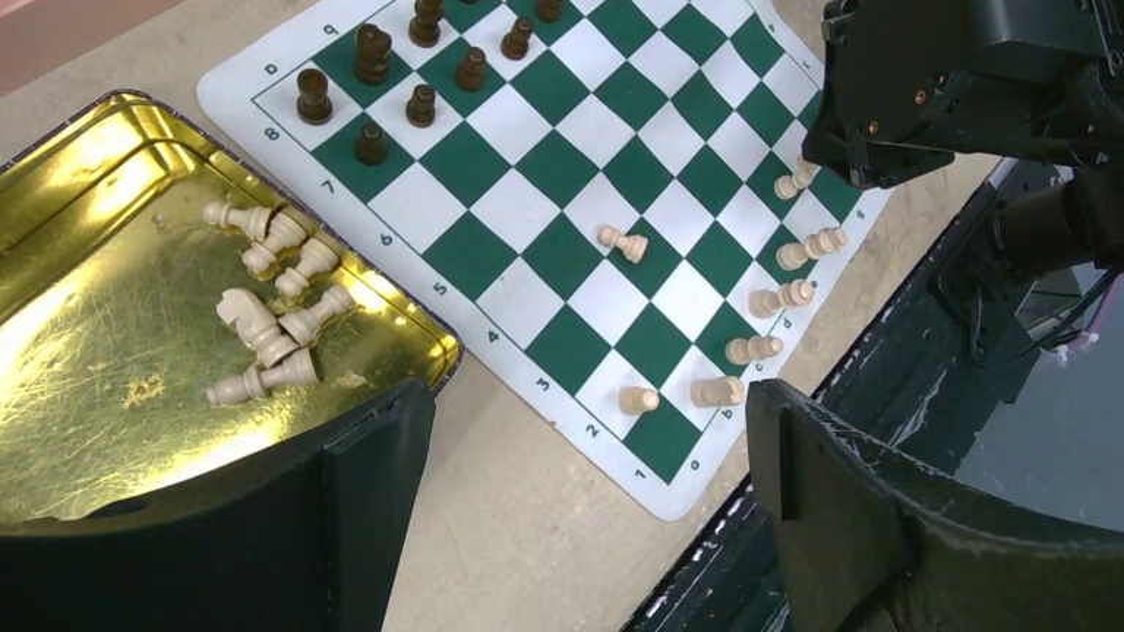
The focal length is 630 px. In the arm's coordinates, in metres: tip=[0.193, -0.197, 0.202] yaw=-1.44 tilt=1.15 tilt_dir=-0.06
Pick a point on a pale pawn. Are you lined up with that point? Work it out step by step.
Pale pawn: at (248, 218)
Going straight down, the gripper lands at: (469, 433)
Error right in the picture: about -0.108 m
Error up in the picture: about 0.090 m
Picture right, in the arm's axes = (cos(yaw), sin(yaw)) = (cos(-1.44), sin(-1.44)) = (0.130, -0.991)
Picture up, in the arm's axes = (-sin(yaw), cos(yaw)) = (0.991, 0.130)
Move = error right * picture right + error up * picture up = -0.108 * (0.130, -0.991) + 0.090 * (0.991, 0.130) = (0.075, 0.119) m
New position = tip + move = (0.193, -0.197) + (0.075, 0.119) = (0.268, -0.078) m
Distance to move = sqrt(0.075^2 + 0.119^2) = 0.141 m
Lined up (within 0.02 m)? 0.141 >= 0.02, so no
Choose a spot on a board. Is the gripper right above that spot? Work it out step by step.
Board: at (631, 130)
Going straight down, the gripper lands at: (469, 433)
Error right in the picture: about 0.085 m
Error up in the picture: about 0.184 m
Picture right, in the arm's axes = (cos(yaw), sin(yaw)) = (cos(-1.44), sin(-1.44)) = (0.130, -0.991)
Picture up, in the arm's axes = (-sin(yaw), cos(yaw)) = (0.991, 0.130)
Move = error right * picture right + error up * picture up = 0.085 * (0.130, -0.991) + 0.184 * (0.991, 0.130) = (0.193, -0.060) m
New position = tip + move = (0.193, -0.197) + (0.193, -0.060) = (0.386, -0.257) m
Distance to move = sqrt(0.193^2 + (-0.060)^2) = 0.202 m
Lined up (within 0.02 m)? 0.202 >= 0.02, so no
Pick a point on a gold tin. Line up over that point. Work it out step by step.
Gold tin: at (117, 266)
Going straight down, the gripper lands at: (469, 433)
Error right in the picture: about -0.157 m
Error up in the picture: about 0.066 m
Picture right, in the arm's axes = (cos(yaw), sin(yaw)) = (cos(-1.44), sin(-1.44)) = (0.130, -0.991)
Picture up, in the arm's axes = (-sin(yaw), cos(yaw)) = (0.991, 0.130)
Move = error right * picture right + error up * picture up = -0.157 * (0.130, -0.991) + 0.066 * (0.991, 0.130) = (0.045, 0.164) m
New position = tip + move = (0.193, -0.197) + (0.045, 0.164) = (0.238, -0.033) m
Distance to move = sqrt(0.045^2 + 0.164^2) = 0.170 m
Lined up to begin with (within 0.02 m)? 0.170 >= 0.02, so no
